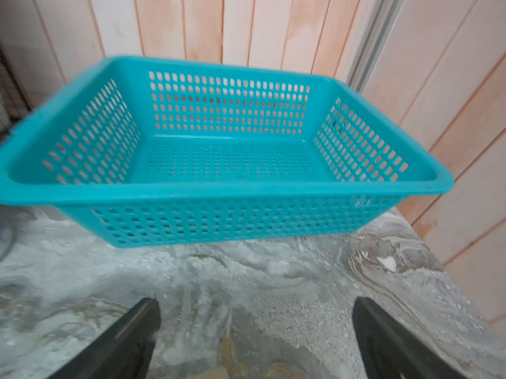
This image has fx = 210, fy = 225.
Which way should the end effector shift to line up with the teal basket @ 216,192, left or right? left
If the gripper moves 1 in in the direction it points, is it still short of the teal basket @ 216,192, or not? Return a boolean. true
